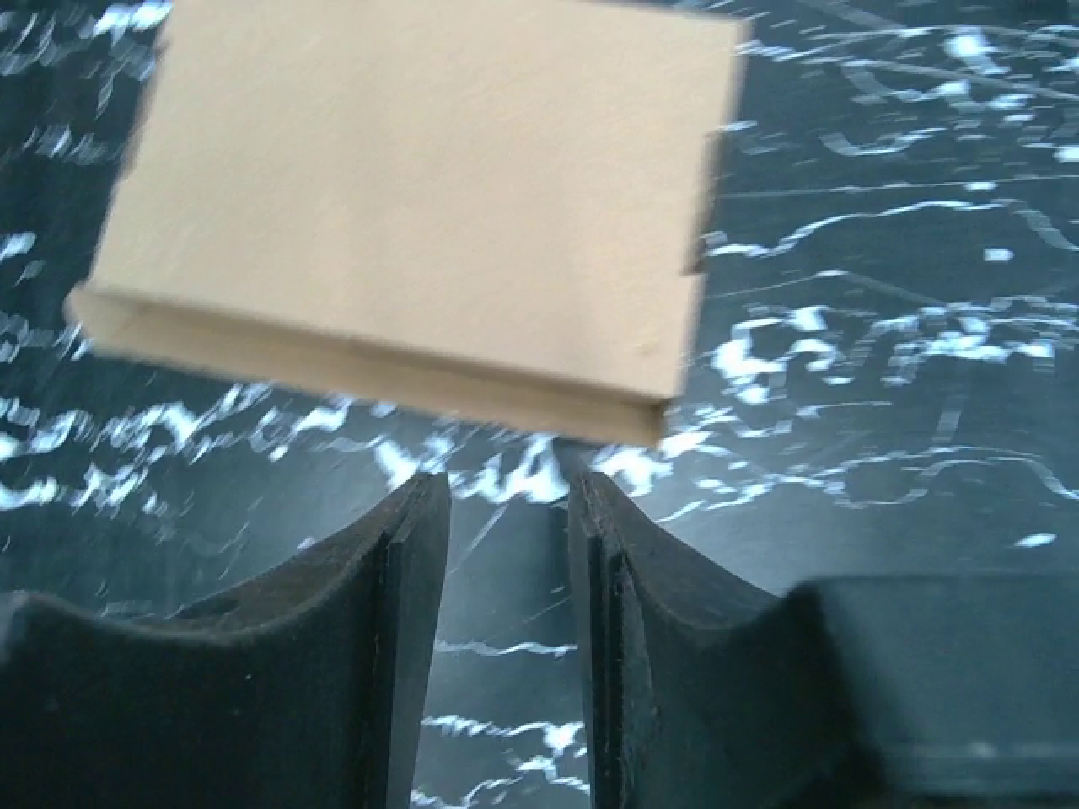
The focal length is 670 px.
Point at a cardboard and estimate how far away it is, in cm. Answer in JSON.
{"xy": [432, 206], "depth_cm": 21.6}
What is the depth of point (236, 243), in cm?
21.9
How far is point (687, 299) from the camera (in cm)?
20.8
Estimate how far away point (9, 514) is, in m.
0.246
